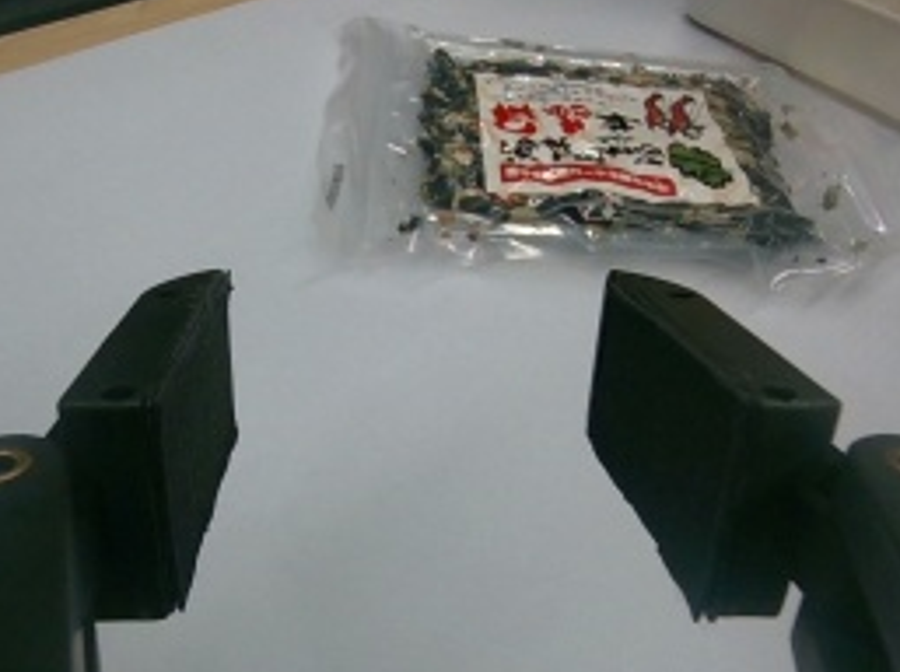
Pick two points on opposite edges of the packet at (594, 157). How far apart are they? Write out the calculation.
Actual size ≈ 25.3 cm
Edge pixels: (325, 131), (862, 183)
Size in pixels = √((862 - 325)² + (183 - 131)²) = 540 px
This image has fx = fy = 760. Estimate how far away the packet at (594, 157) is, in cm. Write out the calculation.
Distance = focal length × actual size / size in pixels = 760 × 25.3 / 540 = 35.6 cm
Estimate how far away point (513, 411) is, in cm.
27.0
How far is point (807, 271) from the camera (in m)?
0.313
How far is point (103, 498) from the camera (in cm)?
7.9
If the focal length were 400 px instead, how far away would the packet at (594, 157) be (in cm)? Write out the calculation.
Distance = focal length × actual size / size in pixels = 400 × 25.3 / 540 = 18.7 cm
